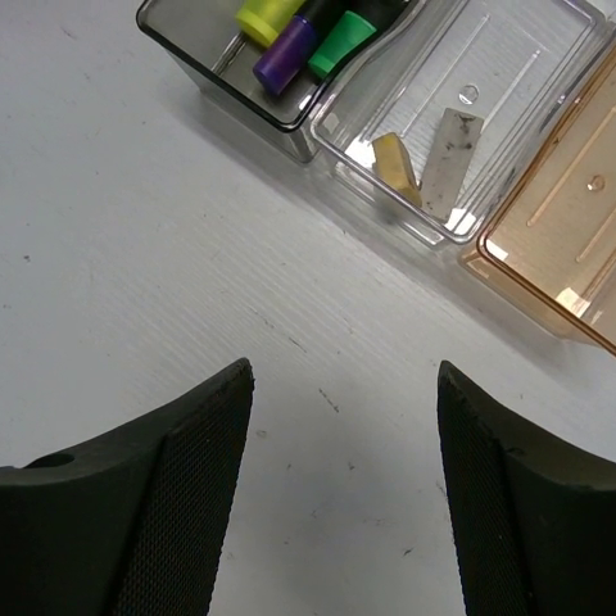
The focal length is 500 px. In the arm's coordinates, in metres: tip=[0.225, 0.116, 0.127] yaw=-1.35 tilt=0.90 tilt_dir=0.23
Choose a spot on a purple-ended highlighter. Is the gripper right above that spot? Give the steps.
Purple-ended highlighter: at (297, 35)
Going straight down, the gripper lands at: (354, 348)
Gap right in the picture ≈ -0.028 m
Gap up in the picture ≈ 0.150 m
Picture right, in the arm's axes = (cos(yaw), sin(yaw)) = (cos(-1.35), sin(-1.35)) = (0.219, -0.976)
Picture up, in the arm's axes = (-sin(yaw), cos(yaw)) = (0.976, 0.219)
Move = gap right × picture right + gap up × picture up = -0.028 × (0.219, -0.976) + 0.150 × (0.976, 0.219) = (0.140, 0.060) m
Target = tip + move = (0.225, 0.116) + (0.140, 0.060) = (0.365, 0.176) m
Length of the move = √(0.140² + 0.060²) = 0.152 m
Lined up (within 0.02 m)? 0.152 ≥ 0.02, so no
